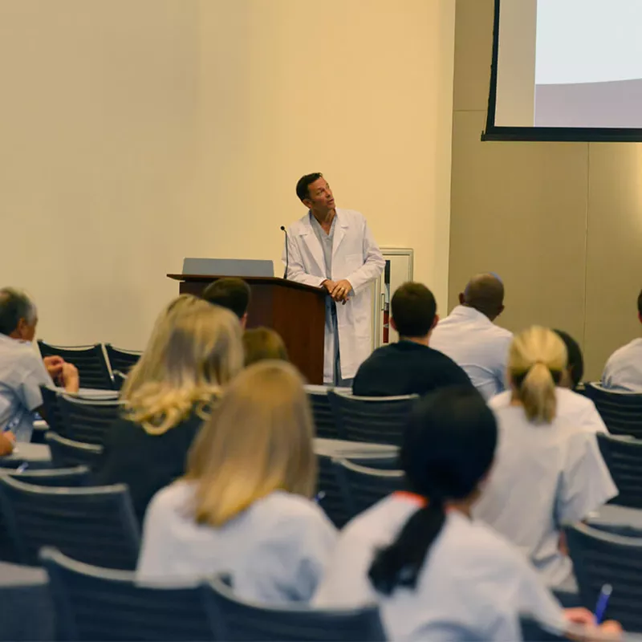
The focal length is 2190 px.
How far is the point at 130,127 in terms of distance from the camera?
16031mm

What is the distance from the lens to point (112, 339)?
52.1 ft

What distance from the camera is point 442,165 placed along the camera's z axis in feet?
63.4

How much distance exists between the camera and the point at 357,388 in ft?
29.0

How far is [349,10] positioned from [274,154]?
1.54m

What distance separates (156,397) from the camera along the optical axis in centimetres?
556

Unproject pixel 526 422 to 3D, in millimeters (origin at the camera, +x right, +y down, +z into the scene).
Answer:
(525, 259, 5578)

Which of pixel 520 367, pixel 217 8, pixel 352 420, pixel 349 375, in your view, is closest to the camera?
pixel 520 367

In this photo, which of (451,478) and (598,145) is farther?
(598,145)

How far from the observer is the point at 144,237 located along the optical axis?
644 inches

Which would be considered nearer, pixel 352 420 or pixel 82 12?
pixel 352 420

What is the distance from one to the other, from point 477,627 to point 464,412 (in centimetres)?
37

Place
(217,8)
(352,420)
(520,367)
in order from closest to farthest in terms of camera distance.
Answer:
(520,367) → (352,420) → (217,8)

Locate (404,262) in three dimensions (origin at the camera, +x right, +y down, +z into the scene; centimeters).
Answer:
(74, -51, 1923)

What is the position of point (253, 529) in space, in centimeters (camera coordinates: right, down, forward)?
(-12, 37, 386)

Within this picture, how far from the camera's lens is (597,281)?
19125 millimetres

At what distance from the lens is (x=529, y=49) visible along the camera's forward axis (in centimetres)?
1802

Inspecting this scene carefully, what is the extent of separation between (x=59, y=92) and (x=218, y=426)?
1092 centimetres

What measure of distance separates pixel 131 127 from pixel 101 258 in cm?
116

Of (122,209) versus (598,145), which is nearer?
(122,209)

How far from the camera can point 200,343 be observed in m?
5.59

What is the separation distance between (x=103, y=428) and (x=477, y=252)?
478 inches

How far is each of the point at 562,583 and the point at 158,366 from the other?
124cm
